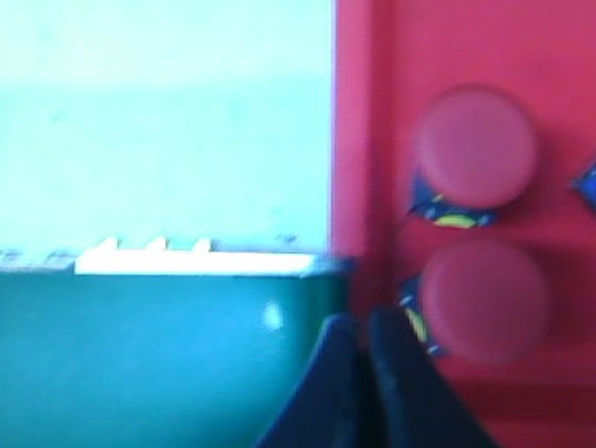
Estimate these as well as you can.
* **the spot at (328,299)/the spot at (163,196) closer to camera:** spot at (328,299)
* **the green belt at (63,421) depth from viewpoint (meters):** 0.24
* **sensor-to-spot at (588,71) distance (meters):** 0.30
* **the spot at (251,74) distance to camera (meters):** 0.31
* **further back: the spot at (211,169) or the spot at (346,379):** spot at (211,169)
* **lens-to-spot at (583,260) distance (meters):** 0.30
